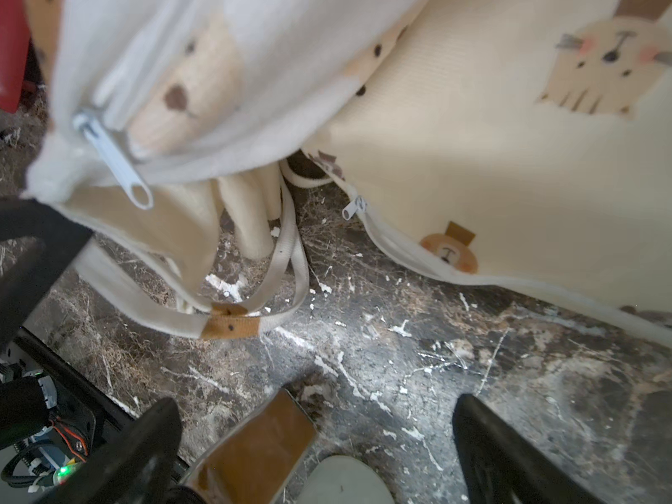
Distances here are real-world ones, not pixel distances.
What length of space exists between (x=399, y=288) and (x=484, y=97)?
110 mm

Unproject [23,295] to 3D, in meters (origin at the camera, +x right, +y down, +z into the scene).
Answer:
(-0.108, 0.014, 0.089)

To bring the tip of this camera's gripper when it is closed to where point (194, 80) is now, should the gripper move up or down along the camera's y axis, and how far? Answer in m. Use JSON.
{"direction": "up", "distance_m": 0.088}

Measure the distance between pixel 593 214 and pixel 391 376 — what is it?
134 mm

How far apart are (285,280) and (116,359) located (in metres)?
0.226

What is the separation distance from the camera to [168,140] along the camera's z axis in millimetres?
69

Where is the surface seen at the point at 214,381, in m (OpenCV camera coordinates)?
(-0.107, 0.107, 0.240)

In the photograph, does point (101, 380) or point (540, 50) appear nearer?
point (540, 50)

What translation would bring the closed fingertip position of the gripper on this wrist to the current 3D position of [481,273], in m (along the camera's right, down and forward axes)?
(0.068, -0.042, 0.031)

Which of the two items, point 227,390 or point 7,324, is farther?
point 227,390

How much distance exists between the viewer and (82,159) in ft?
0.226

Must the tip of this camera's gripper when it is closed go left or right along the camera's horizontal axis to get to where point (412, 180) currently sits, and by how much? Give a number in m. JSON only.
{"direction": "right", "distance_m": 0.041}

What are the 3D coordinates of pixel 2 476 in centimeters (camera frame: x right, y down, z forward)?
(-38.6, 24.2, 29.7)

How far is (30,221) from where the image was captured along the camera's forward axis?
8.5cm

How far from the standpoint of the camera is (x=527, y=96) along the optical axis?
105mm

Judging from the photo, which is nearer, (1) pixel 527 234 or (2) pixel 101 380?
(1) pixel 527 234

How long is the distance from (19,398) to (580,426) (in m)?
0.495

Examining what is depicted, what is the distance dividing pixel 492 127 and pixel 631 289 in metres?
0.080

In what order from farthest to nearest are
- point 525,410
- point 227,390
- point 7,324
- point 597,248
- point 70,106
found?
point 227,390 → point 525,410 → point 597,248 → point 7,324 → point 70,106

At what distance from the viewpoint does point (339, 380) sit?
203mm

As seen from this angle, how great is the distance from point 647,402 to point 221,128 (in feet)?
0.732

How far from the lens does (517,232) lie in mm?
117

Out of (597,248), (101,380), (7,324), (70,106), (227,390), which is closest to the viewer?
(70,106)

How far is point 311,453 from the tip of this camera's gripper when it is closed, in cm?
14.7

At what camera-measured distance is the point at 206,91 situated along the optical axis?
0.066m

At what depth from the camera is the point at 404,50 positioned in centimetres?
11.3

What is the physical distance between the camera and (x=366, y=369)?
0.196 meters
